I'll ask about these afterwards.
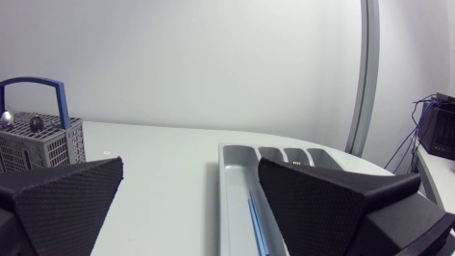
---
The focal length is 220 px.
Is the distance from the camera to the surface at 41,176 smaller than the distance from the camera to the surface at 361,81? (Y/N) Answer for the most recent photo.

Y.

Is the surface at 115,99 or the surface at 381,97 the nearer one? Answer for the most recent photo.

The surface at 115,99.

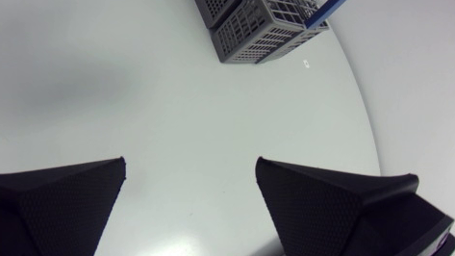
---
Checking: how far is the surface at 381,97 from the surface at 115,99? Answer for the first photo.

122.1 centimetres.

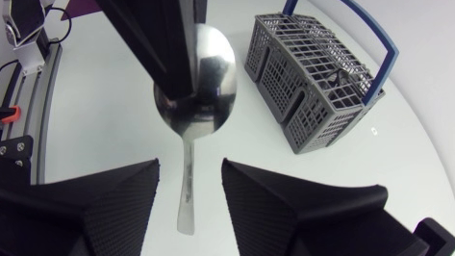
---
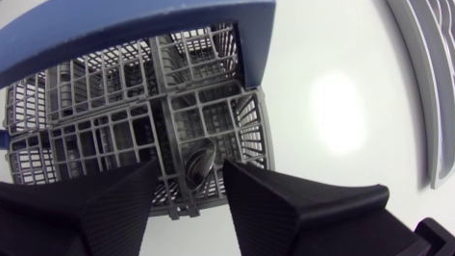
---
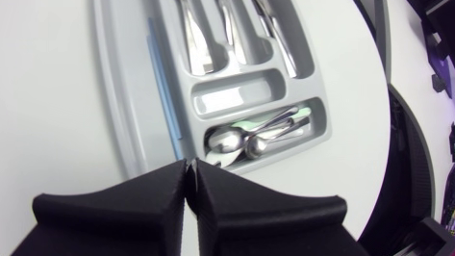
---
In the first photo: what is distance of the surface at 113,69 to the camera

71.0 centimetres.

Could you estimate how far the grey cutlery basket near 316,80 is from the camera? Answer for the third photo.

26.2 centimetres.

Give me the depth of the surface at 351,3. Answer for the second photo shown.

51.7 centimetres.

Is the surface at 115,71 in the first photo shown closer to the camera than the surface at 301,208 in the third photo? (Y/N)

N.

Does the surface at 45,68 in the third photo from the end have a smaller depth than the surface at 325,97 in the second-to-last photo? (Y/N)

N.

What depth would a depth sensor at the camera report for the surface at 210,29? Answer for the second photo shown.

31.1 centimetres.

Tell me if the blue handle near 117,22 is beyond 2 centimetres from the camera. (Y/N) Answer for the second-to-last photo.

Y.

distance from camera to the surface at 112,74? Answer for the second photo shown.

22.5 centimetres.

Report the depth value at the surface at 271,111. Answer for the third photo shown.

37.5 centimetres.

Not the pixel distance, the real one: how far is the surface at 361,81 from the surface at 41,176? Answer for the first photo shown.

79.8 centimetres.

